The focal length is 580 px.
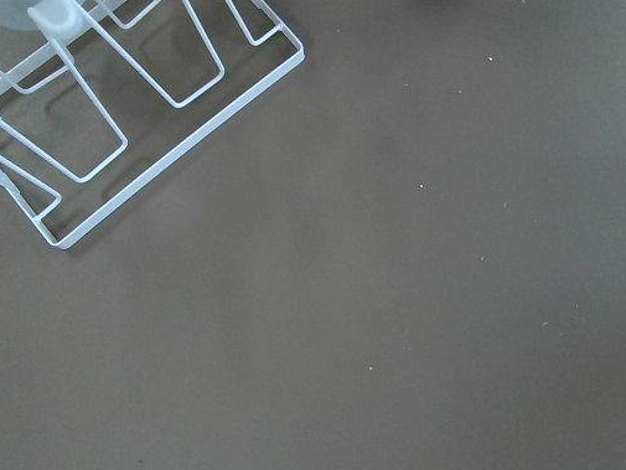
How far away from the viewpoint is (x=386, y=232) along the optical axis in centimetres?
40.3

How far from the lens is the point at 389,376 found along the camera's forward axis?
384mm

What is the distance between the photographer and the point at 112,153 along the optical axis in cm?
42.5

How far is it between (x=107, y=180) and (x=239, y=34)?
146 millimetres

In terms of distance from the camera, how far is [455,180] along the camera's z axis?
40.7 cm

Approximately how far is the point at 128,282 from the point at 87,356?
5.7 cm

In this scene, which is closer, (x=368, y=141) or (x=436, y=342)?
(x=436, y=342)

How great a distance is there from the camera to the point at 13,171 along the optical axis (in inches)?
16.80

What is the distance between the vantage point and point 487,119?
415 millimetres

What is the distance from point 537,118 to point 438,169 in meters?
0.082

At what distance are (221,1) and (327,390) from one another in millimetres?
298

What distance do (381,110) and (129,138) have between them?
0.606 feet

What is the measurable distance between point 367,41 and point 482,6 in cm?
9.1

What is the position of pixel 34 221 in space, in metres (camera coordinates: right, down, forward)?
(-0.194, -0.009, 0.410)

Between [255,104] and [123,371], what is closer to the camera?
[123,371]

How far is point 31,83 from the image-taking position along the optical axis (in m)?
0.439

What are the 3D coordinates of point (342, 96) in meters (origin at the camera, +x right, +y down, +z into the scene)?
(0.022, -0.102, 0.424)

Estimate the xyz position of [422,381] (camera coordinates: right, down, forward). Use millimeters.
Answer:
(73, 98, 382)

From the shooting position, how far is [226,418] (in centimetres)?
38.5

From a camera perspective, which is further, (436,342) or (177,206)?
(177,206)

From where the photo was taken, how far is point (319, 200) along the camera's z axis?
1.346 feet
